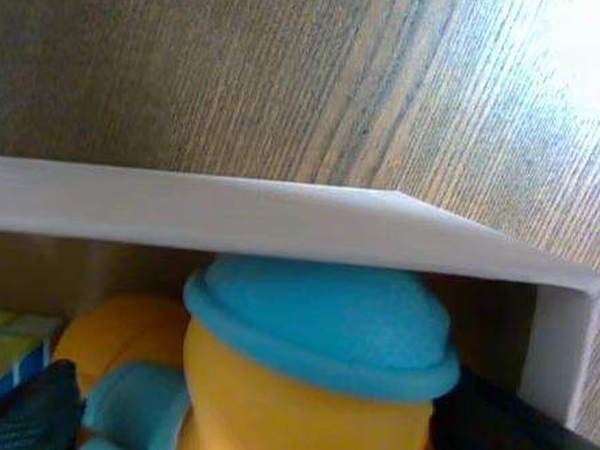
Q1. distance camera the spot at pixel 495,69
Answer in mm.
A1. 165 millimetres from the camera.

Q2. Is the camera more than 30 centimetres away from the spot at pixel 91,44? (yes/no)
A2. No

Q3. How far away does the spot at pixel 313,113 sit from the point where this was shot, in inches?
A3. It's roughly 6.4 inches from the lens.

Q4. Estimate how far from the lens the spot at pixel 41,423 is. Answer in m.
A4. It's roughly 0.074 metres from the lens.

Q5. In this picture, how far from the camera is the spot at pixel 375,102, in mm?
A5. The camera is 164 millimetres from the spot at pixel 375,102.

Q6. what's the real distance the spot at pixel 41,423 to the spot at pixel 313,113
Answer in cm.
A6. Close to 12.8 centimetres.

